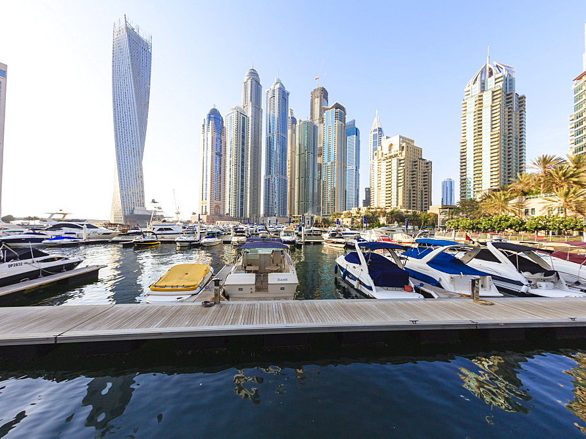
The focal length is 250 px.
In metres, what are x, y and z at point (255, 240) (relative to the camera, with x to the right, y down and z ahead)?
(-3.59, 1.96, 23.41)

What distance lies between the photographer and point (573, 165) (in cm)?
4923

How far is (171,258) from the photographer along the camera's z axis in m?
28.7

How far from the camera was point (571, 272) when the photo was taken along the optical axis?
14.3m

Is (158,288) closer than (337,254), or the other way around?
(158,288)

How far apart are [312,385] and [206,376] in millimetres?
2611

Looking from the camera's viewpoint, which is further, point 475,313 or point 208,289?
point 208,289

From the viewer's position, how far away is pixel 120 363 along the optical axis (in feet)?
21.7

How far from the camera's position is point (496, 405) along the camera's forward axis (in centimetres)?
535

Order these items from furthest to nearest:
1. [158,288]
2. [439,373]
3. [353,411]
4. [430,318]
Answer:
1. [158,288]
2. [430,318]
3. [439,373]
4. [353,411]

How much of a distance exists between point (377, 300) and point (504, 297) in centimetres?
652

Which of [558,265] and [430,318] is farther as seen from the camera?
[558,265]

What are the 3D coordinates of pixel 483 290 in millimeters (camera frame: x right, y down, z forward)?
(8514, 3208, 11538)

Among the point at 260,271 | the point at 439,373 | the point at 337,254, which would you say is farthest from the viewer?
the point at 337,254

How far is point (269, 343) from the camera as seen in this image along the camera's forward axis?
7594mm

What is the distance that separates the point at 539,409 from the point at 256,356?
637 cm

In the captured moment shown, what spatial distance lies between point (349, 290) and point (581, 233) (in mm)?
54207

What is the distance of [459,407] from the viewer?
5.30 meters

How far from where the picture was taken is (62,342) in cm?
647

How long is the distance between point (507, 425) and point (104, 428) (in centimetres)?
746

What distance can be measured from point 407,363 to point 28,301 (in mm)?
17509

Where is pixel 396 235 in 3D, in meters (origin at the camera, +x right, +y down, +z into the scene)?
(17.39, 2.75, 42.91)

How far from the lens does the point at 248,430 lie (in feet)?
15.0
